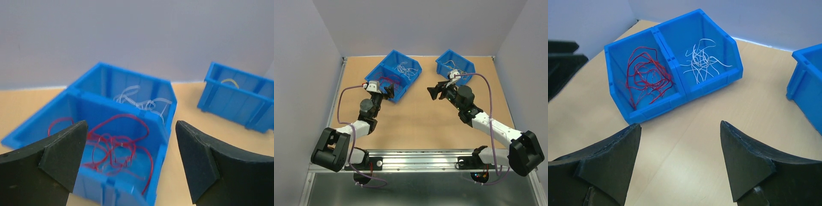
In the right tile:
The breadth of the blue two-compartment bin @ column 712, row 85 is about 29.9cm.
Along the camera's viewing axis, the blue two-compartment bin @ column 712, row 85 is 41.1cm out.
